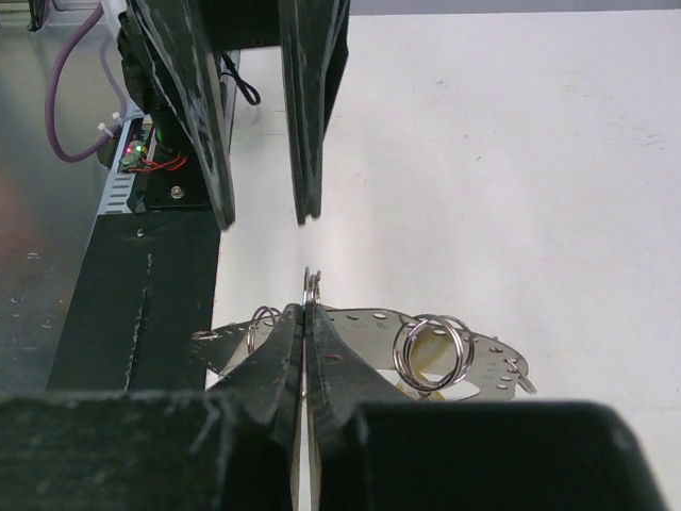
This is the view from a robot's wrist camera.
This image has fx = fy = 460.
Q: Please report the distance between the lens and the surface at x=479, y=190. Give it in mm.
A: 481 millimetres.
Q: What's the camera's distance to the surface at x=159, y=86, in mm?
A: 413 millimetres.
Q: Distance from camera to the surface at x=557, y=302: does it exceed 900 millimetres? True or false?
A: False.
